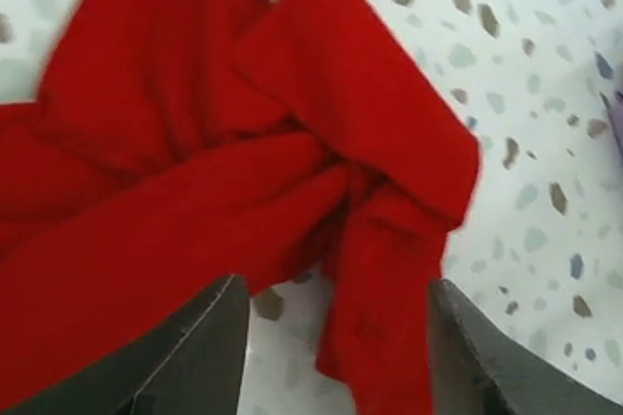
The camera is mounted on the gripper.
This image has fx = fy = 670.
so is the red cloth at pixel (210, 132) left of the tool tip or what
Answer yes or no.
yes
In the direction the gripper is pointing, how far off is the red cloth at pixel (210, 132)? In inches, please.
4.7 in
